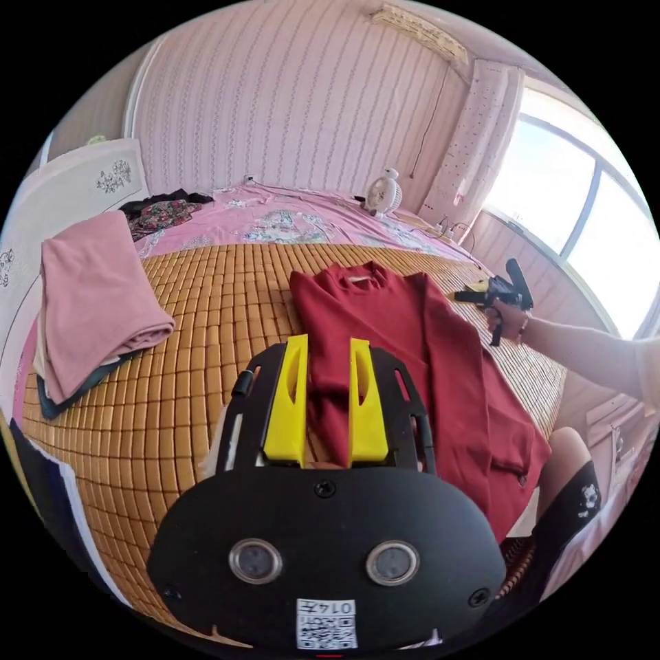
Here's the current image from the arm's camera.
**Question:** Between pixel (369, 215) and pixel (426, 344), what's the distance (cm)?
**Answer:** 91.0 cm.

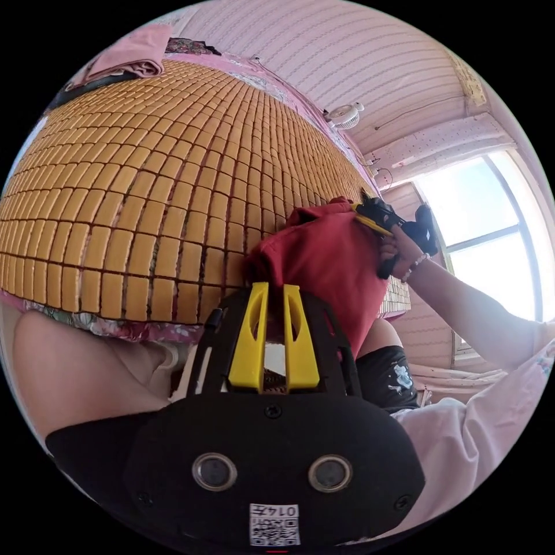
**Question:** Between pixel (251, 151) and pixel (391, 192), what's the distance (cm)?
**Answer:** 197.6 cm.

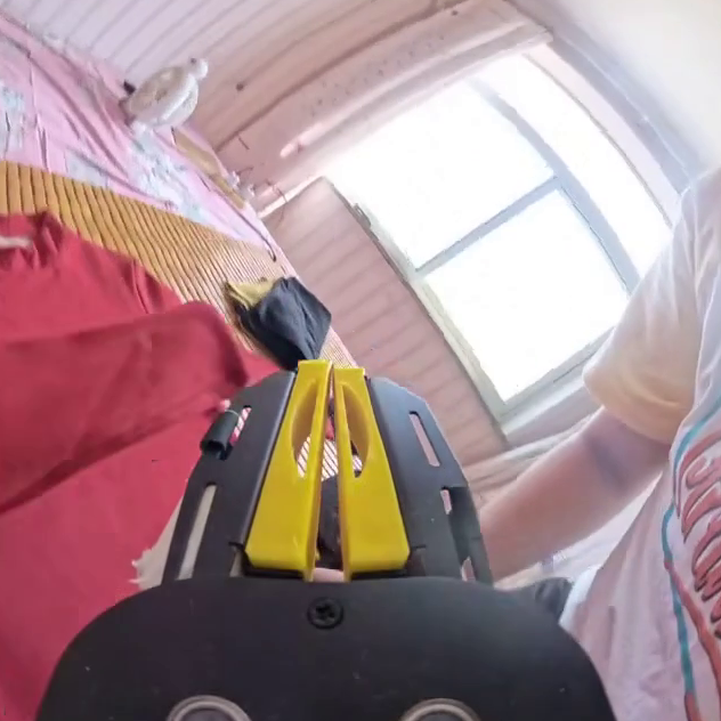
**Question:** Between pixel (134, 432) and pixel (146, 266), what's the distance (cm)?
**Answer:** 30.8 cm.

